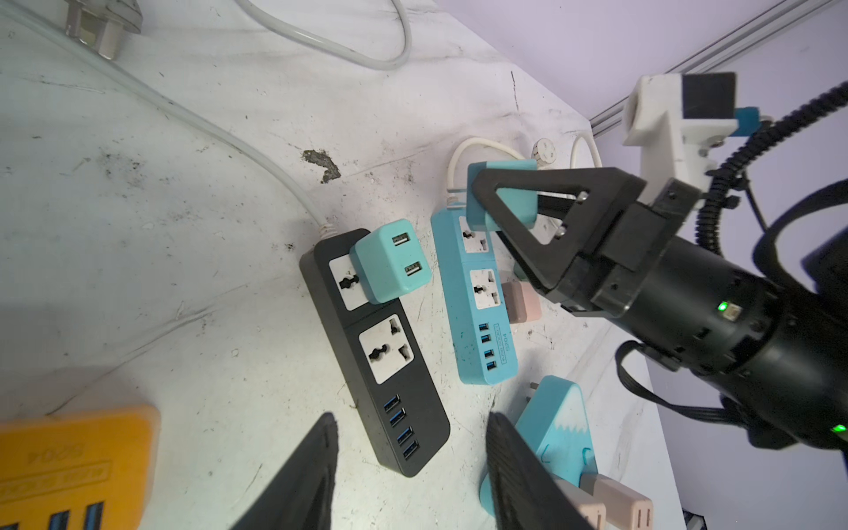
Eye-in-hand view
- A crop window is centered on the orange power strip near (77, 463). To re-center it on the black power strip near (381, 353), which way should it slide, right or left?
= right
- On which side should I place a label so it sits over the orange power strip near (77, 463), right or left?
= left
